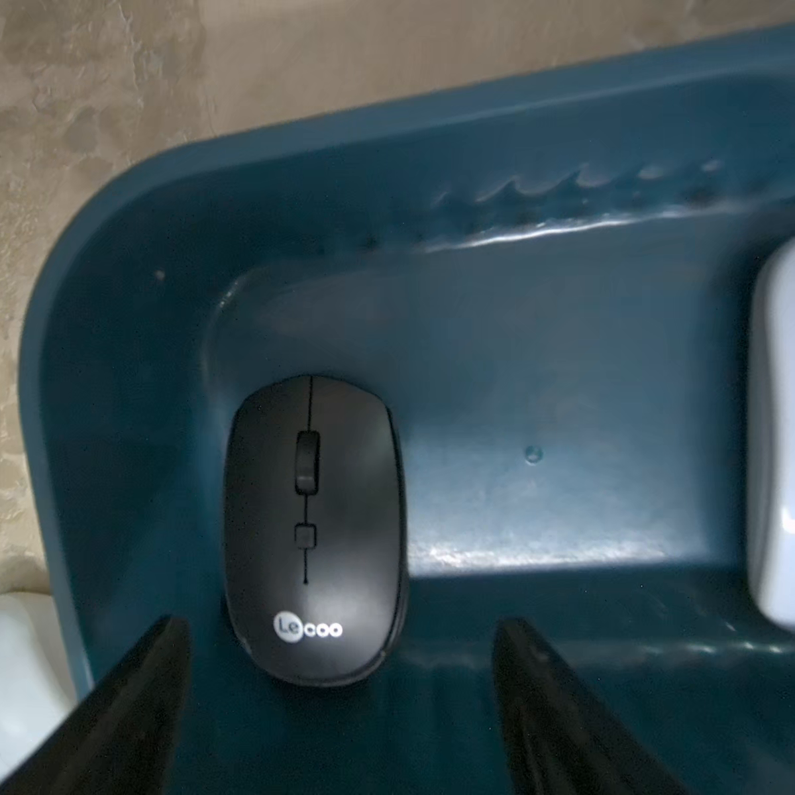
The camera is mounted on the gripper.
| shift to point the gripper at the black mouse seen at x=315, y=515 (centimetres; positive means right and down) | (-0.8, -0.1) |
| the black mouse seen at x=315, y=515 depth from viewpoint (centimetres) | 12.6 |
